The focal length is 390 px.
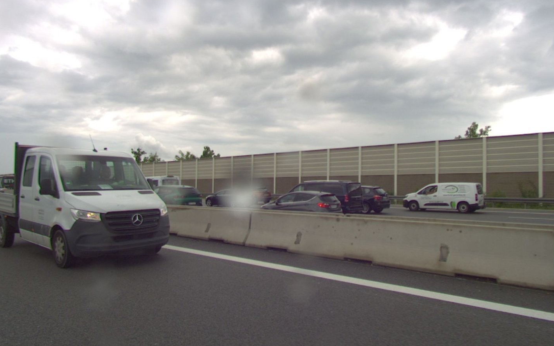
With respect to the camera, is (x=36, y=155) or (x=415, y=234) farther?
(x=36, y=155)

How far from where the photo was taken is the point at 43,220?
28.0ft

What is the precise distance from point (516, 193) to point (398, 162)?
34.3ft

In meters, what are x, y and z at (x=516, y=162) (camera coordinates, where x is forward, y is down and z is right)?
(32.24, -0.84, 19.75)

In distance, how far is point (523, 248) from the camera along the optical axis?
221 inches

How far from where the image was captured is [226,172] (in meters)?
55.4

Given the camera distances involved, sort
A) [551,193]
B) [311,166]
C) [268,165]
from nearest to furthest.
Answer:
[551,193] → [311,166] → [268,165]

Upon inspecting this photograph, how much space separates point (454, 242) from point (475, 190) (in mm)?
18469

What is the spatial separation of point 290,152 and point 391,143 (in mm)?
12825

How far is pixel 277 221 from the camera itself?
870 centimetres

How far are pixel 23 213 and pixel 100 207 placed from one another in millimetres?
1711

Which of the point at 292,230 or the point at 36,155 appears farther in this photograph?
the point at 36,155

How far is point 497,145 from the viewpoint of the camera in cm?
3322

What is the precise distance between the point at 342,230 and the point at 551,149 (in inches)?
1216

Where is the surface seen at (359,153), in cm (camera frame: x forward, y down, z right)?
(4167, -203, 880)

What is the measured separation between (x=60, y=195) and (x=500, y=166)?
33886mm

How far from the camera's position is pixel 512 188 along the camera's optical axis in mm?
32185

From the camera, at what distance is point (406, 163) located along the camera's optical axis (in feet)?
126

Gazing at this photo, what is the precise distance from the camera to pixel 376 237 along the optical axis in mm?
7100

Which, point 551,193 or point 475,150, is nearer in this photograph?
point 551,193

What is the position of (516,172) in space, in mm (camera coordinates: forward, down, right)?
(32057, -50, 19611)

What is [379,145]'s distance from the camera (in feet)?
132

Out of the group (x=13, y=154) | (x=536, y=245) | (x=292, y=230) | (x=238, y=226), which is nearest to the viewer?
(x=536, y=245)
